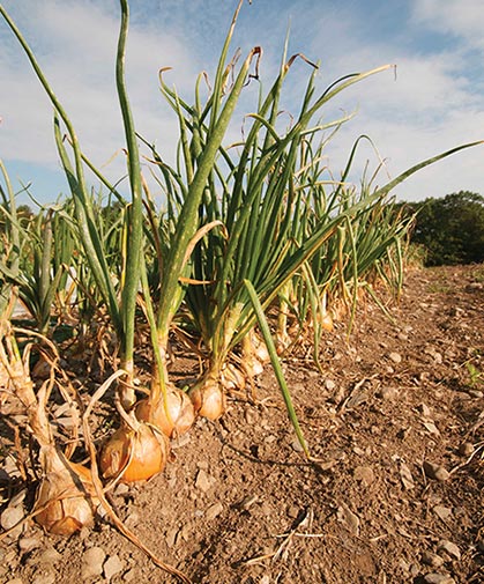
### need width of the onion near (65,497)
2.5 in

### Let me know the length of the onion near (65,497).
3.7 in

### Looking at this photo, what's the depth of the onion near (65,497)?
20.3 in

